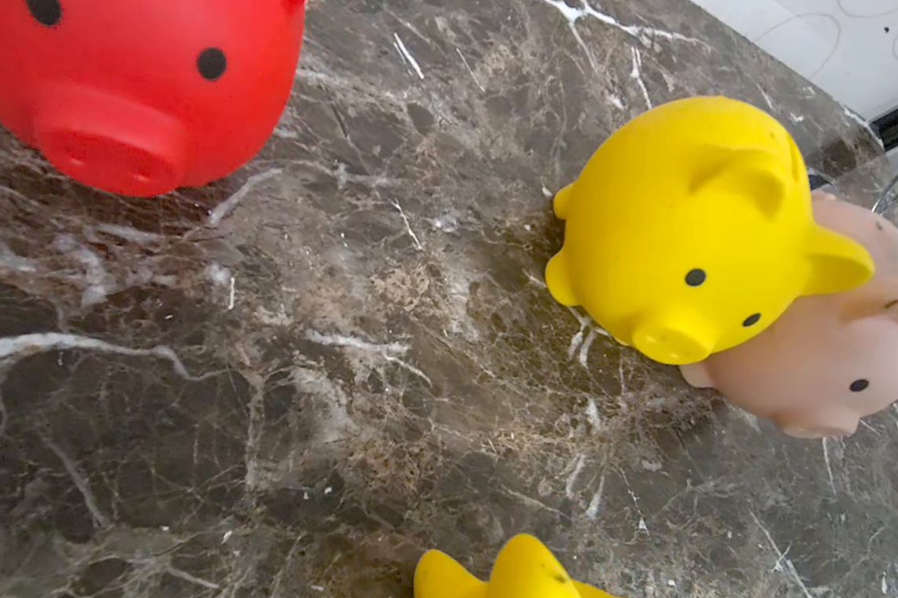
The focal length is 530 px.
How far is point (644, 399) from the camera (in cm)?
30.0
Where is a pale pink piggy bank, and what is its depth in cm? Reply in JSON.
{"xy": [849, 351], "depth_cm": 24.9}
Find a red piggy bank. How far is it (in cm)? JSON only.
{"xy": [113, 12], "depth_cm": 11.8}
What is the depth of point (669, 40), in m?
0.424
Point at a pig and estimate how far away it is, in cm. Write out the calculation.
Position in the image: (698, 243)
Edges: (616, 132), (751, 337)
Apparent span = sqrt((751 - 616)^2 + (337 - 132)^2) = 245 px
True span: about 10.8 cm
Distance from the camera = focal length * true span / apparent span = 530 * 10.8 / 245 = 23.4 cm
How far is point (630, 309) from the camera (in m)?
0.240
